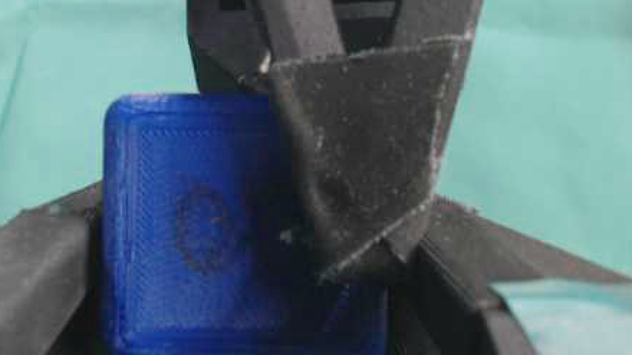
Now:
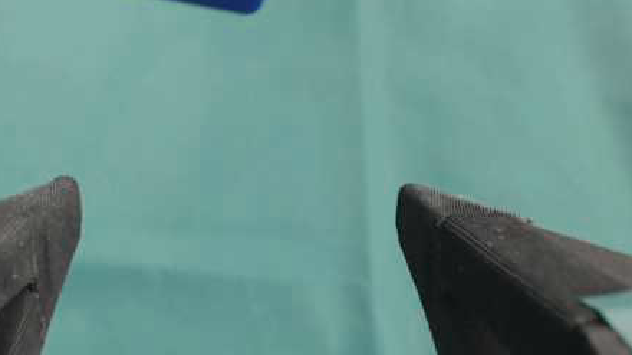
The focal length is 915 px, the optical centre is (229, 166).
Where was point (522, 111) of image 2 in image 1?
[584, 183]
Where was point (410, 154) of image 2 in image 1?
hidden
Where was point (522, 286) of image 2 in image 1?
on the gripper
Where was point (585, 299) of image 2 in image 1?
on the gripper
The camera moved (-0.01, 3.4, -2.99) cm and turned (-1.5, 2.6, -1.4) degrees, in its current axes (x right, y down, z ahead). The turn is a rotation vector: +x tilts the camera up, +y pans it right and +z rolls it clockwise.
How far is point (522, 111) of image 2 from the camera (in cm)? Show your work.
Same point in image 1: (584, 183)
Lens distortion: small
With the camera's turn undone = (584, 183) rotated by (1.5, -2.6, 1.4) degrees = (537, 167)
Shift in y = 167 − 111 = 56 px
Pixels from centre = 167 − 166 = 1 px
Depth = (focal length × move down − pixels from centre × move ahead) / shift = (915 × 3.4 − 1 × (-2.99)) / 56 = (3111 − (-2.99)) / 56 = 3113.99 / 56 = 55.6 cm
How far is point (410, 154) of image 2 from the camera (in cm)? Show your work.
Same point in image 1: hidden, so can't triangulate
Depth by eye ≈ 52.5 cm
